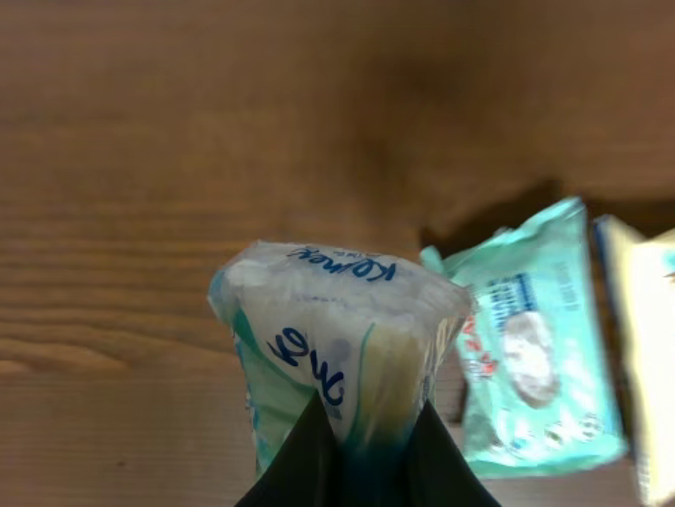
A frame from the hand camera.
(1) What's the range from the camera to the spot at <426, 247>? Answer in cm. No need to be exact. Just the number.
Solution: 24
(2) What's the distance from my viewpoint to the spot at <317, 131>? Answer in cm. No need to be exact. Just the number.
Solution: 25
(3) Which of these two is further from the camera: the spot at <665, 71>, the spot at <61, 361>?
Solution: spot at <61, 361>
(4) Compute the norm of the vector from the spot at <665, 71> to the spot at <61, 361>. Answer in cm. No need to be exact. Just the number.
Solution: 37
